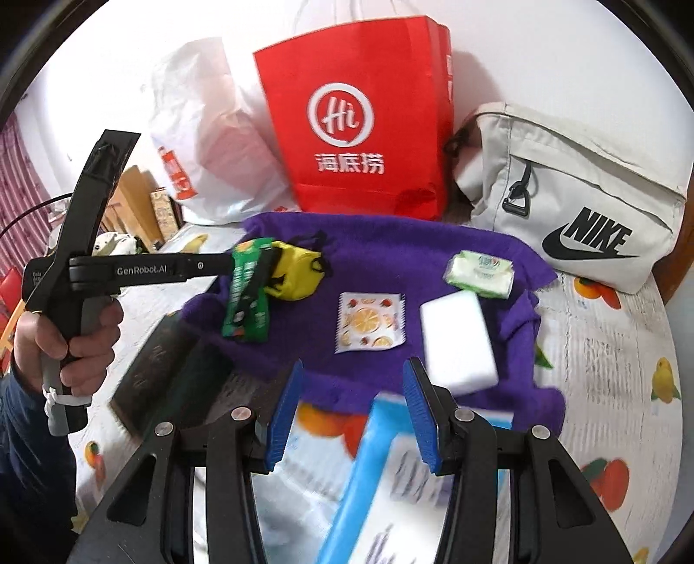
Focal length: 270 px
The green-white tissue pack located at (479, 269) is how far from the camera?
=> The camera is 19.3 cm from the green-white tissue pack located at (479, 269).
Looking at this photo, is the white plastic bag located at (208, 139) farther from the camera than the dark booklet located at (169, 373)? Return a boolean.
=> True
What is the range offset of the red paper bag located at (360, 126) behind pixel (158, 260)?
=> About 13.7 cm further away.
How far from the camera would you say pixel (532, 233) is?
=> Maybe 24.7 cm.
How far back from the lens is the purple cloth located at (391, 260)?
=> The camera is 30.5 cm from the purple cloth located at (391, 260).
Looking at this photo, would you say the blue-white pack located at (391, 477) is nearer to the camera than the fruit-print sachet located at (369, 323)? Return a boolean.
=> True
